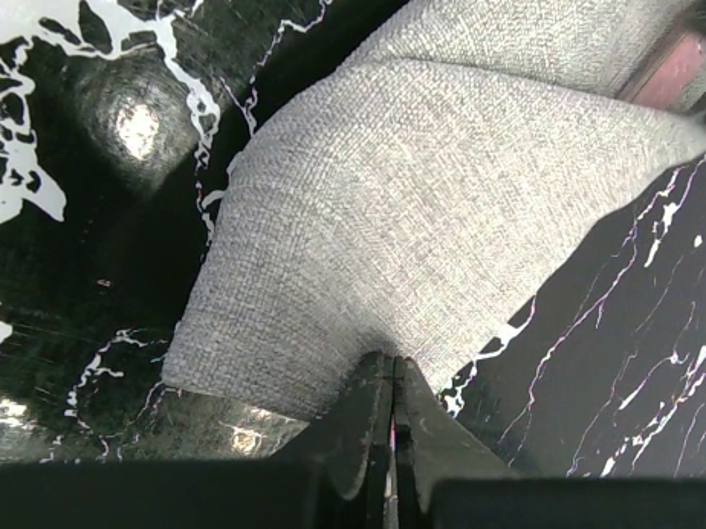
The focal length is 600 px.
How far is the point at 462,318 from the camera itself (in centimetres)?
15.2

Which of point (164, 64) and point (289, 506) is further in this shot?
point (164, 64)

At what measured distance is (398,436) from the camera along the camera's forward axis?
0.095 m

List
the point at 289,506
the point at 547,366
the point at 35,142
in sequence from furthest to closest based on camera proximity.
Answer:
the point at 547,366, the point at 35,142, the point at 289,506

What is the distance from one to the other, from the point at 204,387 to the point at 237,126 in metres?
0.055

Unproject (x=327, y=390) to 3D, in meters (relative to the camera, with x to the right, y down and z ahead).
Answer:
(-0.006, 0.029, 0.138)

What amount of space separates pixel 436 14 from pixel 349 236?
53 millimetres

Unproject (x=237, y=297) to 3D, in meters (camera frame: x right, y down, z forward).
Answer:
(-0.024, 0.007, 0.129)

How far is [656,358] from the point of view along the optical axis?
0.253 metres

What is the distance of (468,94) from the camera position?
136 mm

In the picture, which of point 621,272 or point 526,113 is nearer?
point 526,113

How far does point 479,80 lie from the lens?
0.137 meters

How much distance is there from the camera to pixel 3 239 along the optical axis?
0.367ft

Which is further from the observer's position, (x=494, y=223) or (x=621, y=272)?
(x=621, y=272)

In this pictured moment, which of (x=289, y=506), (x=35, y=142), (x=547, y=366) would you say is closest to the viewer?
(x=289, y=506)

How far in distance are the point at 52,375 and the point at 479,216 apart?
0.100 metres

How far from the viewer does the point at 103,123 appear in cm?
11.4

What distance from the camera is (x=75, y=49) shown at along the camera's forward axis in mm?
108

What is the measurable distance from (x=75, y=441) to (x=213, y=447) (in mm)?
32

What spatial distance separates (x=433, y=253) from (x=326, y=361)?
0.036m

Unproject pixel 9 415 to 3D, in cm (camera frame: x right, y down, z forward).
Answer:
(-6.8, 3.0, 12.2)

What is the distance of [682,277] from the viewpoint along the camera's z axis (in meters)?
0.242

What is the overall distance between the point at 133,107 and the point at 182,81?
0.41 inches
